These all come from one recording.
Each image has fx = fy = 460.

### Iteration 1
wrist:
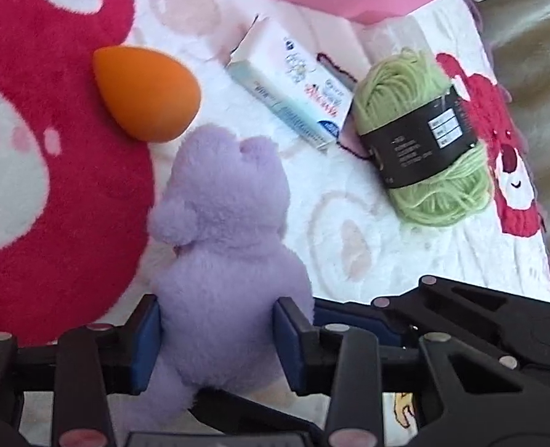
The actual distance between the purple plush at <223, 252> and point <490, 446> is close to 11 centimetres.
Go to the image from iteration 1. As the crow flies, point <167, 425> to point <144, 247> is 8 centimetres.

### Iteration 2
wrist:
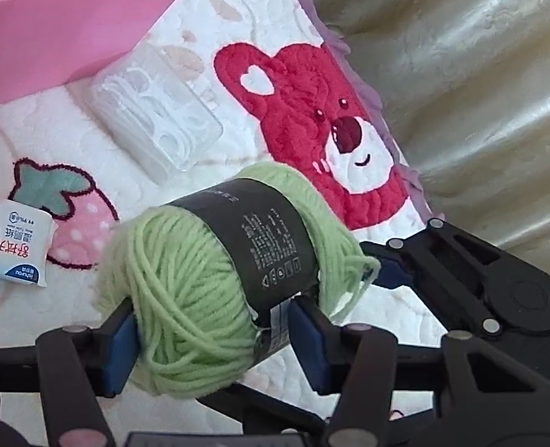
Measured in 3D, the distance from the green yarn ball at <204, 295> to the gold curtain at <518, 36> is 70 centimetres.
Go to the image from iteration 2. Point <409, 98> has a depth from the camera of 75 centimetres.
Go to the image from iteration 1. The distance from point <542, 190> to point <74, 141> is 84 centimetres.

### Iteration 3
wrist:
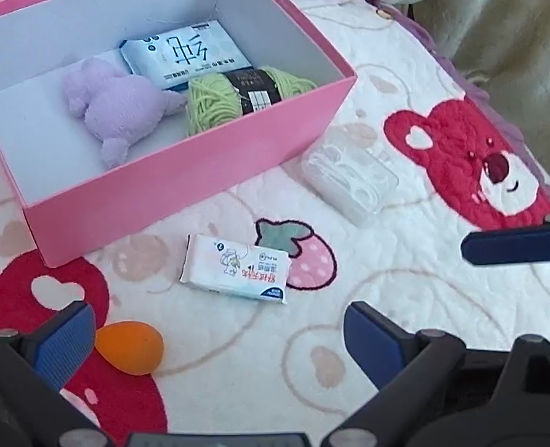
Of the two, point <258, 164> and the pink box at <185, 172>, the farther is point <258, 164>.
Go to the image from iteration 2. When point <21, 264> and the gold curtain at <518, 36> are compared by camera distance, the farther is the gold curtain at <518, 36>.

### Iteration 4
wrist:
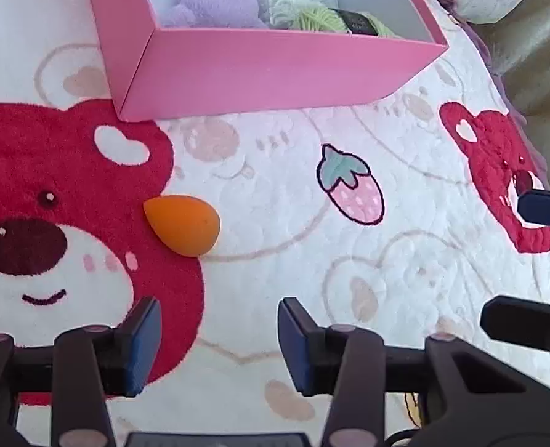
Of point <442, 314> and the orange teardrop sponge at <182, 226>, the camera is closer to the orange teardrop sponge at <182, 226>.
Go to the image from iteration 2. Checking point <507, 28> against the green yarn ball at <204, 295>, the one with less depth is the green yarn ball at <204, 295>.
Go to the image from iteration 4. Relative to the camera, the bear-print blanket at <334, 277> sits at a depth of 37 centimetres.
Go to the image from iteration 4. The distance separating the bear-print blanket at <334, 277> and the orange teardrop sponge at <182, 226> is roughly 13 centimetres.
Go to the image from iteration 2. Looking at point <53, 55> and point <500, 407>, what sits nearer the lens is point <500, 407>.
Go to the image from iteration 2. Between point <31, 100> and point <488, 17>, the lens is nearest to point <31, 100>.
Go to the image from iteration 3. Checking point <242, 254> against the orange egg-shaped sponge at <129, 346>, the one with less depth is the orange egg-shaped sponge at <129, 346>.
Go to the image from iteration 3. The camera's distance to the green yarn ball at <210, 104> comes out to 37 centimetres.
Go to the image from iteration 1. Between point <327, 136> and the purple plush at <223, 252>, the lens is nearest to the purple plush at <223, 252>.
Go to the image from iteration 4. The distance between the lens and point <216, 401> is 29 centimetres.
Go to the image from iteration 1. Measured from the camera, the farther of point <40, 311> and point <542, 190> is point <542, 190>.
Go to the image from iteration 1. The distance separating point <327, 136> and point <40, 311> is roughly 19 centimetres.
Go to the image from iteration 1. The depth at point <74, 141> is 18 centimetres.
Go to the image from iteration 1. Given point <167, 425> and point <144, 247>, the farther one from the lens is point <144, 247>.
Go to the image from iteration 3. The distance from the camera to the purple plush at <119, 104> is 38 centimetres.
